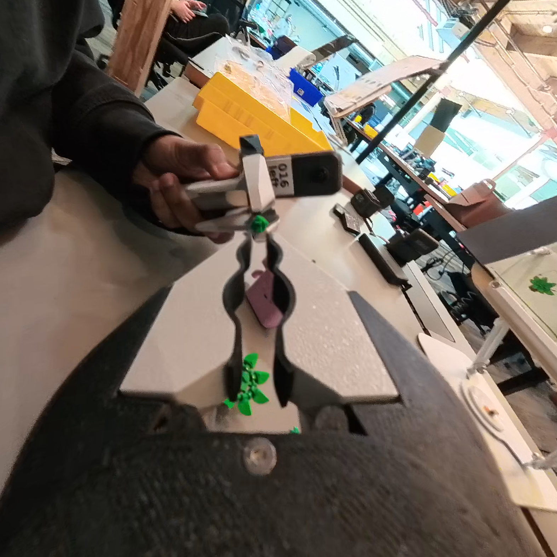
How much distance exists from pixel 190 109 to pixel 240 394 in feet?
1.890

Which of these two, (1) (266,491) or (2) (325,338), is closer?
(1) (266,491)

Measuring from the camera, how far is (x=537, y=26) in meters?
4.692

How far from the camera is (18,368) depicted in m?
0.151

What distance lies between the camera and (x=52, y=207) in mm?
222

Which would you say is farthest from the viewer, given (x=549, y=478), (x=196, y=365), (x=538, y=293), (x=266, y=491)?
(x=549, y=478)

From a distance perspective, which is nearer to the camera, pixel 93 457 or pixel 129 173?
pixel 93 457

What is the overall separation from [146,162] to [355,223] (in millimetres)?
510

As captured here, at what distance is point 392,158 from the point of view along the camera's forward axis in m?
2.806

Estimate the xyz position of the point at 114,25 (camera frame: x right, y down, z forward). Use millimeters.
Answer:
(-1073, -1653, 1685)

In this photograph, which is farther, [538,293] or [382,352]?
[538,293]

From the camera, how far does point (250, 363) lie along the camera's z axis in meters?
0.223

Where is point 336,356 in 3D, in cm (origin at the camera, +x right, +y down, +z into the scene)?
(1.4, 2.0, 7.5)

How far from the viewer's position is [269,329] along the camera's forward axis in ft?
0.964

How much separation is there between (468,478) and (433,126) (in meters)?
3.244

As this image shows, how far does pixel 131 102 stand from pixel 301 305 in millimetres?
289

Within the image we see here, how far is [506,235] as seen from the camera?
1.546 ft

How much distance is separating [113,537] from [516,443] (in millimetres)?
577

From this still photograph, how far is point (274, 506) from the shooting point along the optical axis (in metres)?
0.047

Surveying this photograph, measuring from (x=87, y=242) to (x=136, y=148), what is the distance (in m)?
0.091

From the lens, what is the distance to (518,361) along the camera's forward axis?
3.050 metres

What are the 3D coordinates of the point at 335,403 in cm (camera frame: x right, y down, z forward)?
(1.2, 2.8, 6.7)

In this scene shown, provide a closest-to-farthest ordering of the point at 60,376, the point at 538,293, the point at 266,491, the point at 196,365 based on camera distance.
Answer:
the point at 266,491 < the point at 196,365 < the point at 60,376 < the point at 538,293
